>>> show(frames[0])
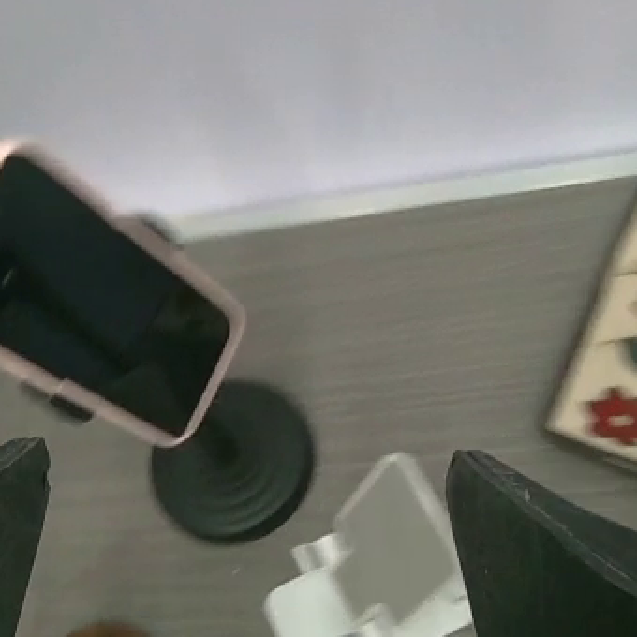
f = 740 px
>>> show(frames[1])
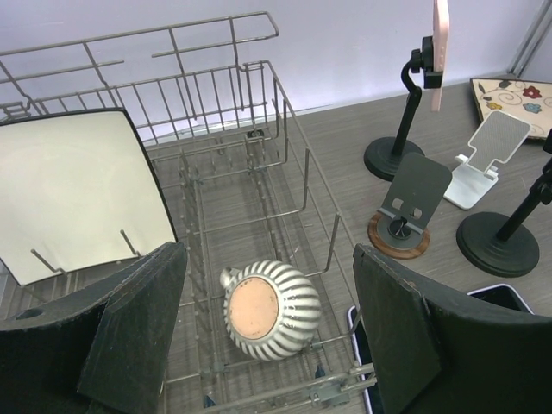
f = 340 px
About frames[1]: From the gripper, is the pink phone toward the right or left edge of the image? right
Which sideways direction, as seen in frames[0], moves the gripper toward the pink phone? left
